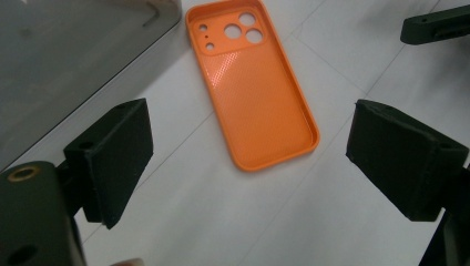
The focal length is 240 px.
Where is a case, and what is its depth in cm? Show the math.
Pixel: (255, 83)
Endpoints: (210, 95), (290, 65)
Apparent size = sqrt((290 - 210)^2 + (95 - 65)^2) = 85 px
Real size ≈ 7.7 cm
Distance = focal length * real size / apparent size = 240 * 7.7 / 85 = 21.7 cm
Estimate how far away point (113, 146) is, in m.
0.073
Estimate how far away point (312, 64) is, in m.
0.226
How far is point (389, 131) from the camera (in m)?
0.076
